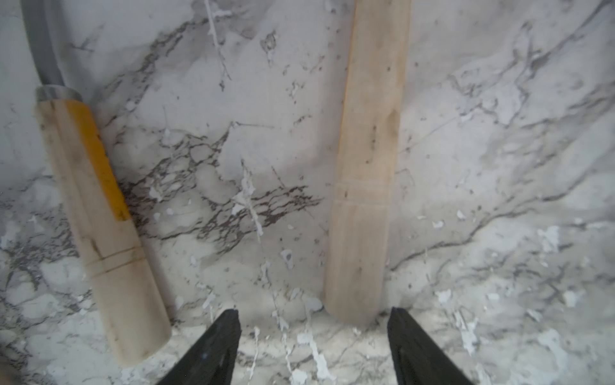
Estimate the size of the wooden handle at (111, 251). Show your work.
Physical span ≈ 12.7 cm
Edge pixels: (59, 99), (147, 356)
Span in the image = √((147 − 59)² + (356 − 99)²) = 272 px
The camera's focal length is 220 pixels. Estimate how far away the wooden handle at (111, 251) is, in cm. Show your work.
Depth = focal length × physical span ÷ span in the image = 220 × 12.7 ÷ 272 = 10.3 cm
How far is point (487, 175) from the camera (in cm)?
9.4
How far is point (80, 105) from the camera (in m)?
0.113
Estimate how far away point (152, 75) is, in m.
0.116
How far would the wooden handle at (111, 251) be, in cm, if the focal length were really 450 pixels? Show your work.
Depth = focal length × physical span ÷ span in the image = 450 × 12.7 ÷ 272 = 21.0 cm
